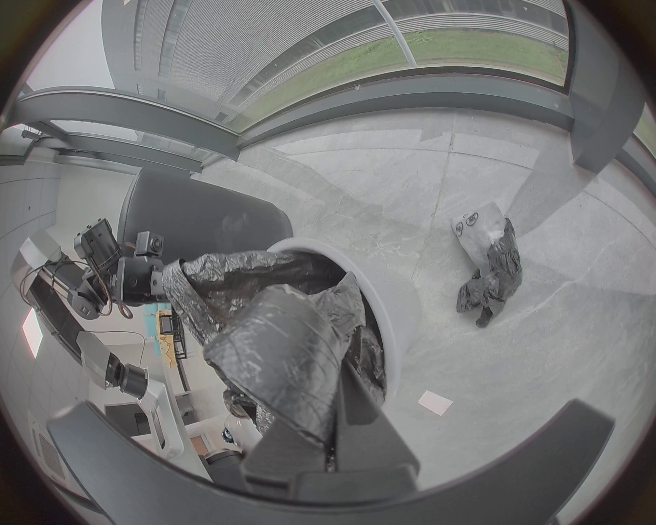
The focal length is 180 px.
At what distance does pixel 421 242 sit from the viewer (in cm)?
31.6

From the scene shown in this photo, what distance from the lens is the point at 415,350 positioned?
312 millimetres

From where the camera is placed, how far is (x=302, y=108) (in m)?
0.51

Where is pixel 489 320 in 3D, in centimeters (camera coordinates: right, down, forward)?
(24.9, 8.6, 20.9)

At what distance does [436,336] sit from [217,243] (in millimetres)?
486

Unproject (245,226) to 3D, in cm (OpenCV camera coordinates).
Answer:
(-20.1, -9.2, 40.6)

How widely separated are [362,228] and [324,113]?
0.41m

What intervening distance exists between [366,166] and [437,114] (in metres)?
0.21

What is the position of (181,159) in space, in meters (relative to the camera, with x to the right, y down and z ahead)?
(-1.849, -1.322, 1.652)

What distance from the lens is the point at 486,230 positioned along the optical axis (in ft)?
0.63

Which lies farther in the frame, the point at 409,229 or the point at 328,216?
the point at 328,216

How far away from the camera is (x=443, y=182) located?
0.29 metres

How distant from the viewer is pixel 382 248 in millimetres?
366

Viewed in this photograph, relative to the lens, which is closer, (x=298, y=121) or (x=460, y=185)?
(x=460, y=185)

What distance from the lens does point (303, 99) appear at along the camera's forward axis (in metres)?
0.49

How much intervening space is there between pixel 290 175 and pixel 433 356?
664mm

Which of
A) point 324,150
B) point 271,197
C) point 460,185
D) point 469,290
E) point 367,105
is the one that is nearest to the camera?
point 469,290

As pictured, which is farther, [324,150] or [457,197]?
[324,150]

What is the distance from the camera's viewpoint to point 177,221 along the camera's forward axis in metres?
0.28

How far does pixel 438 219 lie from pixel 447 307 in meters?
0.16

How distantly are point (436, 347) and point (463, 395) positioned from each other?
0.385ft

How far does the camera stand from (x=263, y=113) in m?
0.62

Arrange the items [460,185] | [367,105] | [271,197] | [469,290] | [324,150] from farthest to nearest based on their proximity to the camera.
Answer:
[271,197], [324,150], [367,105], [460,185], [469,290]
